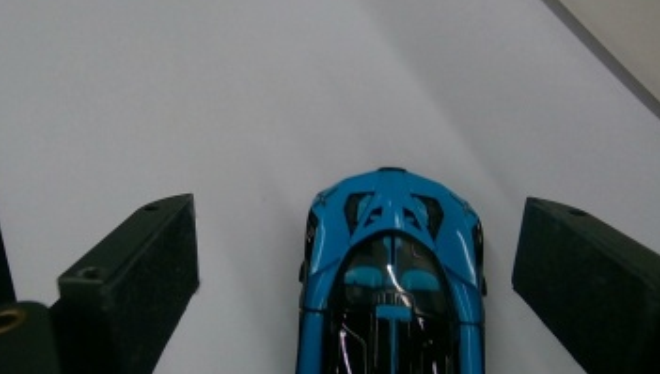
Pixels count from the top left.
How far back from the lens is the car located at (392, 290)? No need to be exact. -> Depth: 0.15 metres.
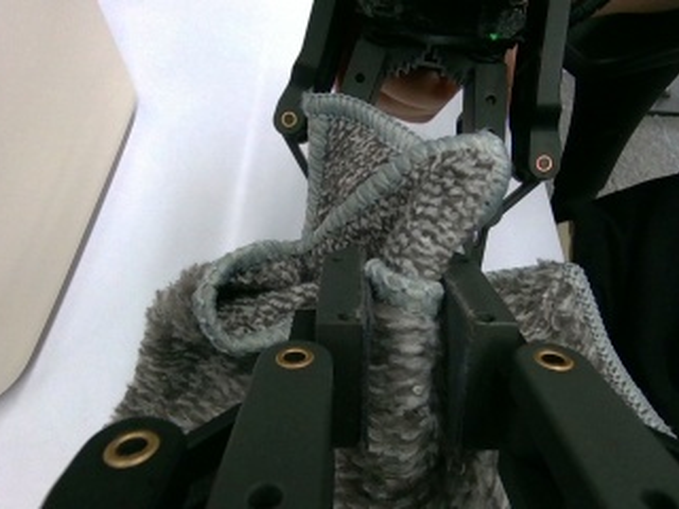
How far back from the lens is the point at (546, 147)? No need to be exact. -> Depth: 0.14 metres.
